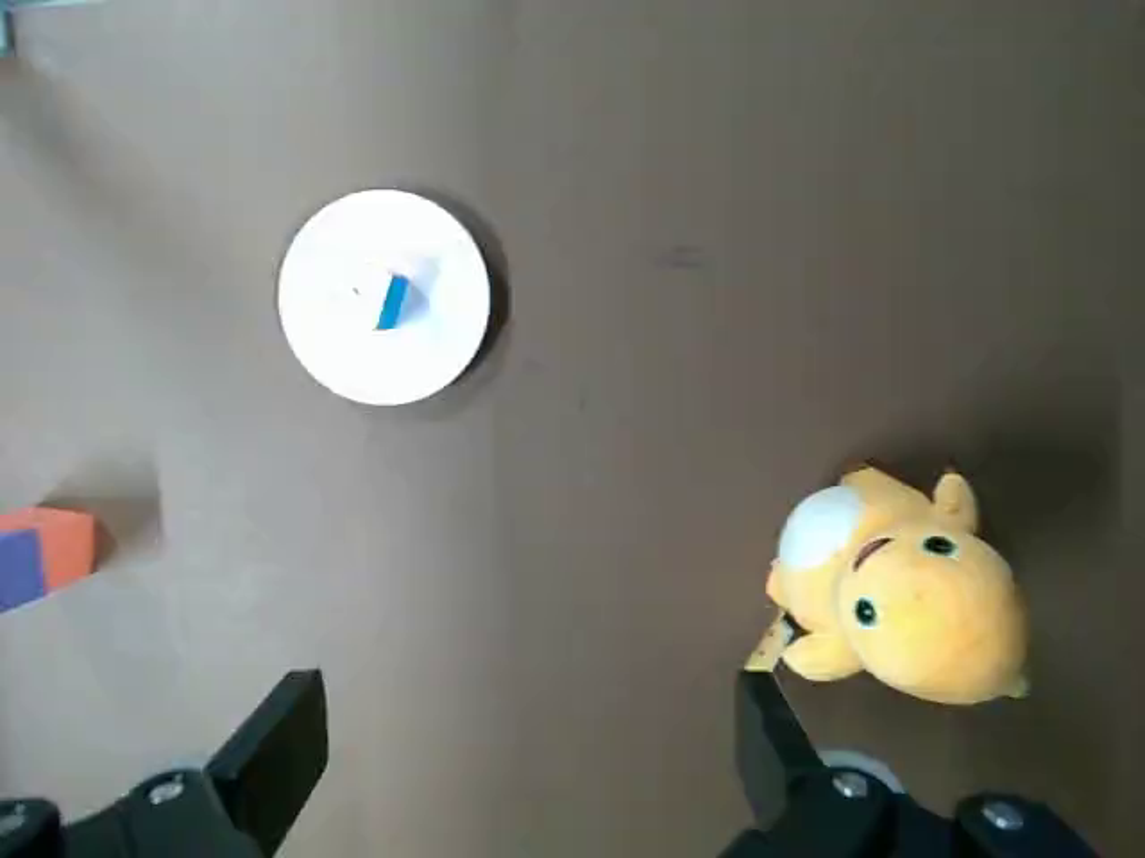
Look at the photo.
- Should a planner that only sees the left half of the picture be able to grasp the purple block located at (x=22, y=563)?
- Yes
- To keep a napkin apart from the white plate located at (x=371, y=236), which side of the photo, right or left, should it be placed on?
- Right
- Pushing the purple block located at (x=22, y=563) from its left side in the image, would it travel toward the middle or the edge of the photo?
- The middle
